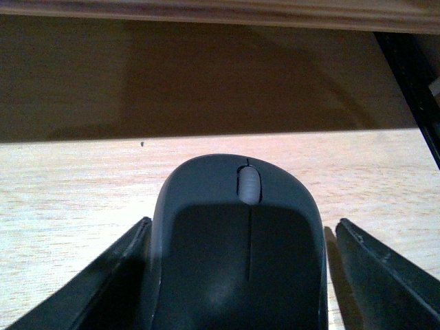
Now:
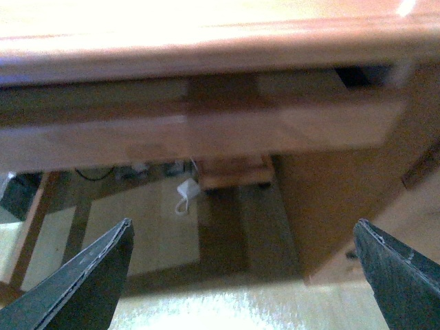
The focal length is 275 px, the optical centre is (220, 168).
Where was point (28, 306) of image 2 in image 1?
on the gripper
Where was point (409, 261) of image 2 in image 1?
on the gripper
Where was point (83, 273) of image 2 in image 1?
on the gripper
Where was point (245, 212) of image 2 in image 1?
hidden
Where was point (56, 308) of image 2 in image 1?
on the gripper
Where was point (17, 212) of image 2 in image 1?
out of view
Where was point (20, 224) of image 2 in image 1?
out of view
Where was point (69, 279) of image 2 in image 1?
on the gripper
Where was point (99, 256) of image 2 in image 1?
on the gripper
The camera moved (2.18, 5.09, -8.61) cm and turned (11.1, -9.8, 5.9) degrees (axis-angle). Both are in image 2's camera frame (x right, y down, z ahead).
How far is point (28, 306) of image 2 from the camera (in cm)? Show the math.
Same point in image 1: it moves with the camera, so can't triangulate
Depth: about 6.1 cm
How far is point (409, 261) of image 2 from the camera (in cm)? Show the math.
Same point in image 1: it moves with the camera, so can't triangulate
Depth: about 7.6 cm
